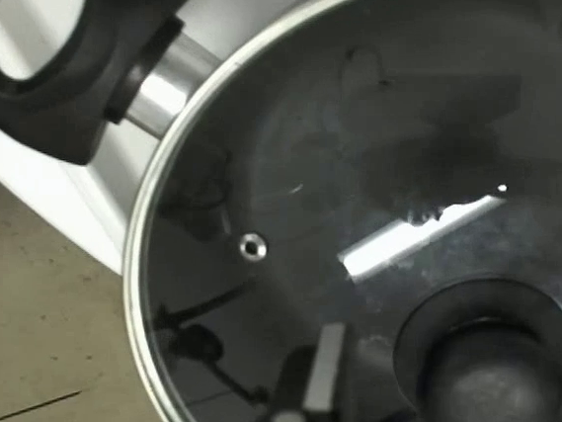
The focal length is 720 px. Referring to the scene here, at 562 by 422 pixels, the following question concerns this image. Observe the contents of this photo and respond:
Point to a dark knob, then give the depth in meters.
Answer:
(494,389), 0.203 meters

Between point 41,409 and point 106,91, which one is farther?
point 41,409

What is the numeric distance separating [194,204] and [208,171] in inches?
0.54

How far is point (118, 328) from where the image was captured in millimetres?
1310

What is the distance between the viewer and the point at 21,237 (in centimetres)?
123.6

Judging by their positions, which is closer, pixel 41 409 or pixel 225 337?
pixel 225 337

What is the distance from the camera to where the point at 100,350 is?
133.0 centimetres

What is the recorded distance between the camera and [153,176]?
25.0 cm

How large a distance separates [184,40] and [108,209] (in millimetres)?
150

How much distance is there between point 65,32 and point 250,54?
0.15 meters

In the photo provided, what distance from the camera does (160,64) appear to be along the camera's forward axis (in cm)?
24.4

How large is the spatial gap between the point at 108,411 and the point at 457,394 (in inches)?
50.32

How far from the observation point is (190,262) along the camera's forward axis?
0.975 ft

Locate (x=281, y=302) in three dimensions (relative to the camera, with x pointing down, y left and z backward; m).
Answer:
(0.043, -0.001, -0.345)

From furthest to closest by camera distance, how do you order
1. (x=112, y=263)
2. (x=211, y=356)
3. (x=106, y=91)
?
(x=112, y=263)
(x=211, y=356)
(x=106, y=91)

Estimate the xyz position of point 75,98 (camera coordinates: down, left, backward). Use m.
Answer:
(-0.034, 0.062, -0.245)

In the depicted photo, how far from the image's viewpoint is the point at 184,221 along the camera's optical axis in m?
0.29

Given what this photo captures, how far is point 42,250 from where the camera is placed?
124.5 centimetres

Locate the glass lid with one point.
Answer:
(453, 245)
